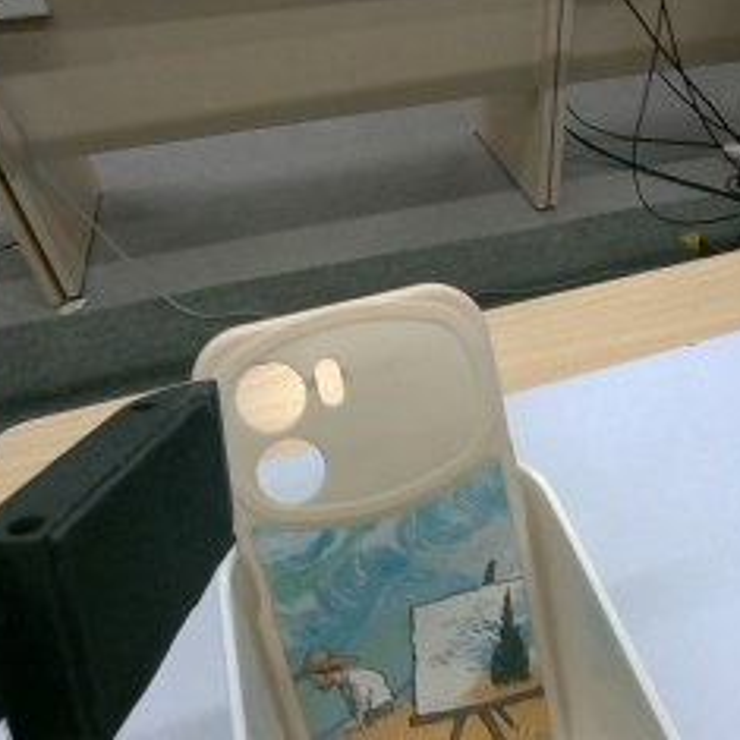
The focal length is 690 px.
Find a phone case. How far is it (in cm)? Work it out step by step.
Pixel: (379, 502)
Edge pixels: (244, 565), (524, 503)
Span in the image = √((524 − 244)² + (565 − 503)²) = 287 px
Real span ≈ 8.1 cm
Depth = focal length × real span / span in the image = 690 × 8.1 / 287 = 19.5 cm
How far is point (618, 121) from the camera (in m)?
2.23
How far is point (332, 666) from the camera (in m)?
0.20
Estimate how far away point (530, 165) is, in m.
1.81
